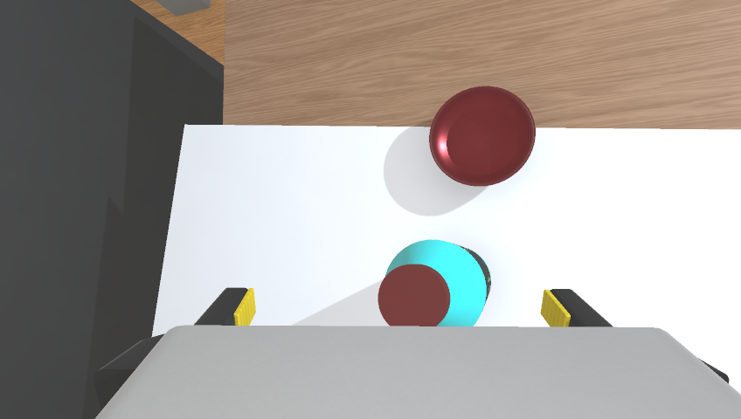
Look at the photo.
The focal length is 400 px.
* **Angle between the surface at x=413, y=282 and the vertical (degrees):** 90 degrees
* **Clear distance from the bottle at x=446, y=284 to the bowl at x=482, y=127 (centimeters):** 5.0 centimeters
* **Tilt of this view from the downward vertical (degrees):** 19 degrees
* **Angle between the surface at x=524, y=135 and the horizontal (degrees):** 40 degrees
